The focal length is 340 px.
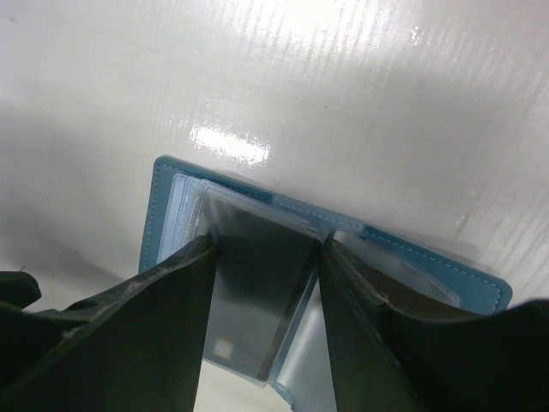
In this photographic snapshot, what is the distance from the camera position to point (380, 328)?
2.60 inches

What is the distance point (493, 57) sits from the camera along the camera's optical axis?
0.114m

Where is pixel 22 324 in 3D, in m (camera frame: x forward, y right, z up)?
(0.038, -0.029, -0.013)

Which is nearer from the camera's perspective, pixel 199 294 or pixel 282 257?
pixel 199 294

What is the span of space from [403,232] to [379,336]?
0.085m

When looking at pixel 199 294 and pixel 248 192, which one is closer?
pixel 199 294

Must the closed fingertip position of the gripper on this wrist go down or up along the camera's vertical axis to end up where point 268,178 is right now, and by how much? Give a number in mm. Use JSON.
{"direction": "up", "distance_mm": 32}

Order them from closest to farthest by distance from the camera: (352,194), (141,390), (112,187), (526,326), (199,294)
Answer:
1. (526,326)
2. (141,390)
3. (199,294)
4. (352,194)
5. (112,187)

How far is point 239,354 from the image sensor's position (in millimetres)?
165

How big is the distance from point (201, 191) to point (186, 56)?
0.185 ft

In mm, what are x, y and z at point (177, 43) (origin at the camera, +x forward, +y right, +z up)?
(132, -39, 67)

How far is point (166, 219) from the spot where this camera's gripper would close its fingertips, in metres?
0.054

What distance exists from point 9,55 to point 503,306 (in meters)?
0.246

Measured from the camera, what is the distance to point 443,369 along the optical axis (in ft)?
0.159

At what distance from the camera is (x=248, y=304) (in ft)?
0.505

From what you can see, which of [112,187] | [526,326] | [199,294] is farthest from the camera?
[112,187]

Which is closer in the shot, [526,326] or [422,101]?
[526,326]

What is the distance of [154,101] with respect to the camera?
0.469ft

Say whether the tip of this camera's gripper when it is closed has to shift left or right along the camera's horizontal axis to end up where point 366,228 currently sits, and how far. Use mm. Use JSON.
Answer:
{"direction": "right", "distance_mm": 41}

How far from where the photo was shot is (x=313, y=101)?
0.429 feet

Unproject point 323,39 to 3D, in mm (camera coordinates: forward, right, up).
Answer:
(122, 18, 63)

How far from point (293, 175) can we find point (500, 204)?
0.083m

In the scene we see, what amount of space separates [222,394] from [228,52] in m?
0.189

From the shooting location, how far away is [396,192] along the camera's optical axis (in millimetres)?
137

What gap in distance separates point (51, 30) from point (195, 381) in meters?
0.156

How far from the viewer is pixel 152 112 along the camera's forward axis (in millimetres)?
145

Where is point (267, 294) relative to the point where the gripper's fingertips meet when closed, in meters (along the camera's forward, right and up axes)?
(0.001, -0.001, -0.020)
